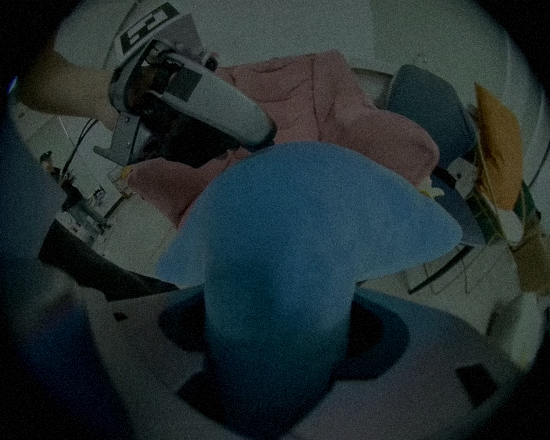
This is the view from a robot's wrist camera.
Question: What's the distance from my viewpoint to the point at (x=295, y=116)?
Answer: The point at (x=295, y=116) appears at a camera distance of 45.4 cm.

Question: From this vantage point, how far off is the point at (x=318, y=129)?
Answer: The point at (x=318, y=129) is at a depth of 43.7 cm.

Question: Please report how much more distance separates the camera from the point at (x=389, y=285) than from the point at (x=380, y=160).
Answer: The depth gap between the point at (x=380, y=160) and the farther point at (x=389, y=285) is 30.4 cm.

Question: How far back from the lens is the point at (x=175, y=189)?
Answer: From the viewpoint of this photo, the point at (x=175, y=189) is 26.4 cm away.

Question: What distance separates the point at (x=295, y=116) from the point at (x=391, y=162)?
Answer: The real-world distance between the point at (x=295, y=116) and the point at (x=391, y=162) is approximately 47.3 cm.

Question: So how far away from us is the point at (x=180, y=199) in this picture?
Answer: The point at (x=180, y=199) lies at roughly 27.5 cm from the camera.

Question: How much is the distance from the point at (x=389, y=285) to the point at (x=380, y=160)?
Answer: The distance separating the point at (x=389, y=285) and the point at (x=380, y=160) is roughly 62.6 cm.

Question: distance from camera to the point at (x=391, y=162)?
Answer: Looking through the camera, the point at (x=391, y=162) is about 15.1 cm away.

